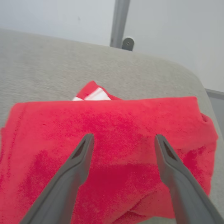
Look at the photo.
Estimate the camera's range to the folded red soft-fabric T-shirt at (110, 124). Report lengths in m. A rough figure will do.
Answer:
0.16
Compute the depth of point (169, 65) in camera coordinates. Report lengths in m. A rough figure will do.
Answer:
0.37
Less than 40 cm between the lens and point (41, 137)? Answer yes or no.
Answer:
yes
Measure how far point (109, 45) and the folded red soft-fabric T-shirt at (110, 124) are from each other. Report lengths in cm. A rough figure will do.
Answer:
46
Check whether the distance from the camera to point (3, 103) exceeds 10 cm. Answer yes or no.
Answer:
yes
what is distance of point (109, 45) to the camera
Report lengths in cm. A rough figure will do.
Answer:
55
